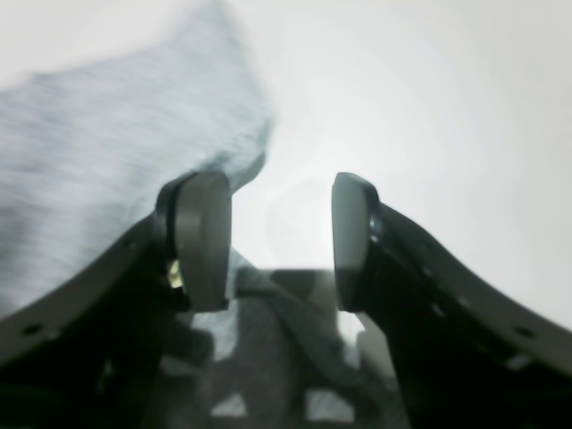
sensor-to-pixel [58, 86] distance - 5.1 inches.
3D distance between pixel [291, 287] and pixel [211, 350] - 1.3 inches.
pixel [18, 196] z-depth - 4.6 inches.
